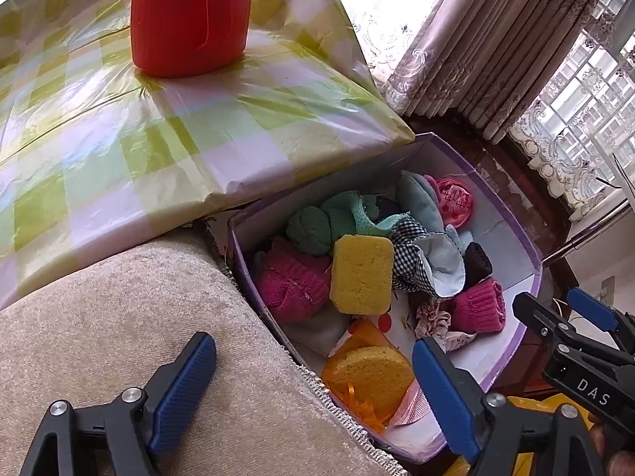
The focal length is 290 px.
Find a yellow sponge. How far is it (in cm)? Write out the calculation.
Location: (363, 260)
Edge pixels: (359, 314), (364, 235)
Size in pixels = sqrt((364 - 359)^2 + (314 - 235)^2) = 79 px
Real size: about 6.5 cm
Distance = focal length * real size / size in pixels = 290 * 6.5 / 79 = 23.9 cm
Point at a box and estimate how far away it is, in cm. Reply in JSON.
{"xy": [517, 267], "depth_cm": 32.3}
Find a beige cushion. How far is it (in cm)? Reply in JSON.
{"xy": [262, 449], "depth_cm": 8.6}
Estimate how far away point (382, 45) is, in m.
0.986
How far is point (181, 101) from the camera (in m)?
0.218
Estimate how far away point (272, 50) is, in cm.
29.0
